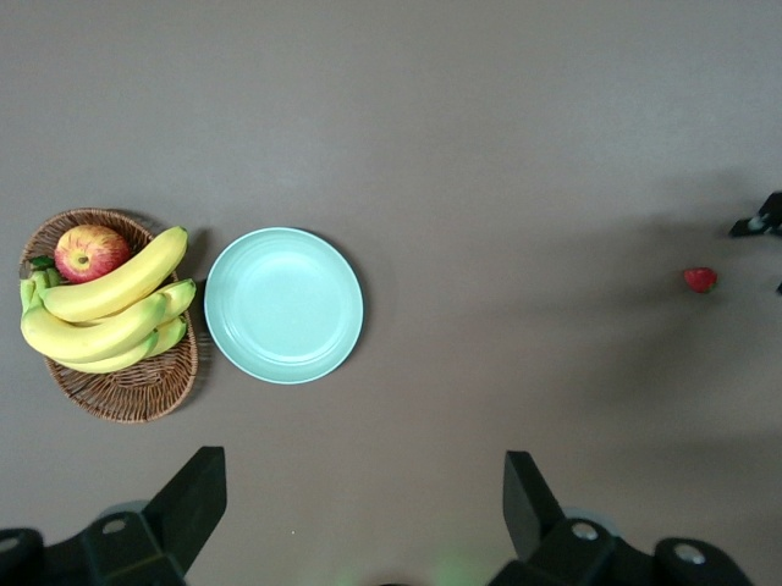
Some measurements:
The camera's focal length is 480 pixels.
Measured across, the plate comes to 19.8 centimetres.
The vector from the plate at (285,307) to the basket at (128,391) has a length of 24.4 centimetres.
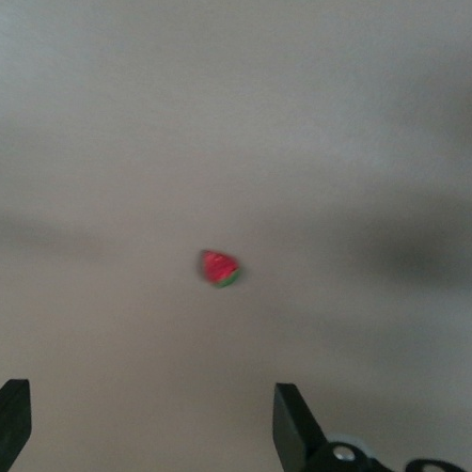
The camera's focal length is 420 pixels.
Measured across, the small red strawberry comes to 4.0 centimetres.
